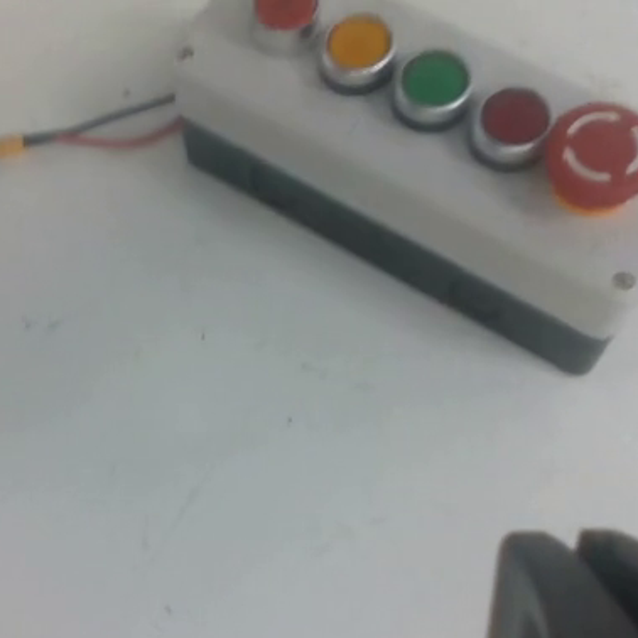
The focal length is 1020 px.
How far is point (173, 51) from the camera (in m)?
0.485
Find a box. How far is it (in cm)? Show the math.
Position in the image: (441, 188)
Edge pixels: (365, 259), (485, 42)
Apparent size = sqrt((485 - 365)^2 + (259 - 42)^2) = 248 px
Physical size ≈ 9.4 cm
Distance = focal length * physical size / apparent size = 1020 * 9.4 / 248 = 38.7 cm
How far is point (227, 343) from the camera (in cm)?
43.3
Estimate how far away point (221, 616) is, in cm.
39.3
